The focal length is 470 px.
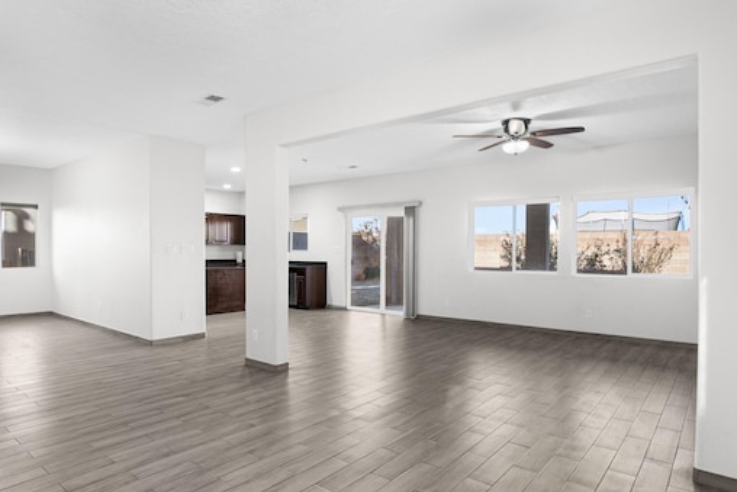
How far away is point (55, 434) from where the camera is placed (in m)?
3.17

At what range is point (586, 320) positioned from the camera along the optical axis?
698 centimetres

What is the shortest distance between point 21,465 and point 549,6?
418 centimetres

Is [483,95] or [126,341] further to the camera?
[126,341]

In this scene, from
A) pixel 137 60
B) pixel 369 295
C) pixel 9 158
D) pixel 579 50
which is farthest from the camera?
pixel 369 295

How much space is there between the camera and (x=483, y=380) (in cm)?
464

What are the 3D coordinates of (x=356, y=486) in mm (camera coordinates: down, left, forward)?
(1300, 71, 2567)

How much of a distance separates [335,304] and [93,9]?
7842 mm

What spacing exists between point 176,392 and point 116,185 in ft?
12.4

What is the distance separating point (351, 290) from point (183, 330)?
13.7 ft

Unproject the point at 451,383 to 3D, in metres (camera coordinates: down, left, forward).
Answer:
(1.31, -0.79, 4.53)

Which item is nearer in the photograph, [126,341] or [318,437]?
[318,437]

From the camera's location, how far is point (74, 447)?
2.97 m

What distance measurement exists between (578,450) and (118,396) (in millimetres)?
3629

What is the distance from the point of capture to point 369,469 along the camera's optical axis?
109 inches

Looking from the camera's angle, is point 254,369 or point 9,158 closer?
point 254,369

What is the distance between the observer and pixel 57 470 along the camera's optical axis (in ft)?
8.71

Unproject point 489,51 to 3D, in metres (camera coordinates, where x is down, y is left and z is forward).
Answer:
(-1.37, -0.85, 3.31)

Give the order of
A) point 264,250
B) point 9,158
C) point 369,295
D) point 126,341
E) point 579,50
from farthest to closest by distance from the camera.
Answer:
point 369,295 → point 9,158 → point 126,341 → point 264,250 → point 579,50

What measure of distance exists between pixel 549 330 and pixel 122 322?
628 cm

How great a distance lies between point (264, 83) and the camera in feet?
13.4

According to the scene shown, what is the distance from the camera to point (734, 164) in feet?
8.42

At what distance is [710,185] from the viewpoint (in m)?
2.65
